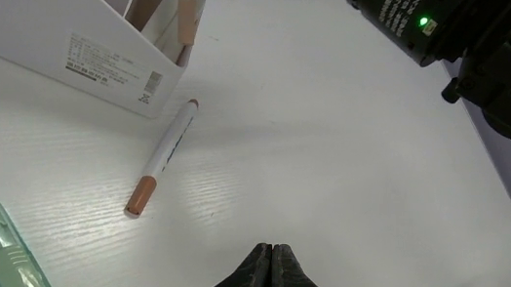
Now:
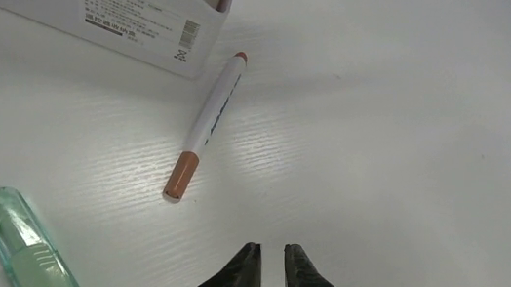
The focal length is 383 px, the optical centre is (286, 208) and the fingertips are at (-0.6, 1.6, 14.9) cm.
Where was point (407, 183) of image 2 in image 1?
[330, 212]
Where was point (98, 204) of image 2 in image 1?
[67, 216]
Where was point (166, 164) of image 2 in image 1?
[128, 186]
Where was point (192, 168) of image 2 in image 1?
[151, 189]
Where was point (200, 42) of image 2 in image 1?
[162, 89]
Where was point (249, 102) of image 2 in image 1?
[199, 139]
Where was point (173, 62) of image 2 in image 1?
[137, 104]
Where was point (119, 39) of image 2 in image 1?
[93, 83]
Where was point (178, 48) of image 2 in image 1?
[143, 92]
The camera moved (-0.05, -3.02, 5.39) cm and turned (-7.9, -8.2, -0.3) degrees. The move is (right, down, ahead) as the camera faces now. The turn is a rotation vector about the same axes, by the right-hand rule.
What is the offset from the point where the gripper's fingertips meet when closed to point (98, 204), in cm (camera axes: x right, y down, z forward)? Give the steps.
Match in image 1: (67, 216)
Lens distortion: small
Corrected for the turn = (67, 216) rotated by (7.9, 8.2, 0.3) degrees = (134, 163)
Shift in y = 163 - 204 = -41 px
Pixels from centre = 163 - 208 = -45 px
Depth = (focal length * move down - pixels from centre * move ahead) / shift = (383 * (-3.02) - (-45) * 5.39) / (-41) = (-1156.66 - (-242.55)) / (-41) = -914.11 / (-41) = 22.3 cm
Right of the camera = (x - centre x) * depth / focal length = (98 - 286) * 22.3 / 383 = -10.9 cm
Down from the camera = (y - centre y) * depth / focal length = (204 - 208) * 22.3 / 383 = -0.2 cm
From the fingertips = (right, down, depth) - fingertips = (-10.9, -0.2, 22.3) - (-0.6, 1.6, 14.9) = (-10.3, -1.8, 7.4) cm
Is that point where the fingertips would close? no
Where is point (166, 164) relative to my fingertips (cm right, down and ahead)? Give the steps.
Match in image 1: (128, 186)
Lens distortion: small
Corrected for the turn = (128, 186) rotated by (7.9, 8.2, 0.3) degrees = (187, 134)
Shift in y = 134 - 164 = -30 px
Pixels from centre = 134 - 208 = -74 px
Depth = (focal length * move down - pixels from centre * move ahead) / shift = (383 * (-3.02) - (-74) * 5.39) / (-30) = (-1156.66 - (-398.86)) / (-30) = -757.8 / (-30) = 25.3 cm
Right of the camera = (x - centre x) * depth / focal length = (166 - 286) * 25.3 / 383 = -7.9 cm
Down from the camera = (y - centre y) * depth / focal length = (164 - 208) * 25.3 / 383 = -2.9 cm
From the fingertips = (right, down, depth) - fingertips = (-7.9, -2.9, 25.3) - (-0.6, 1.6, 14.9) = (-7.3, -4.5, 10.4) cm
Is that point where the fingertips would close? no
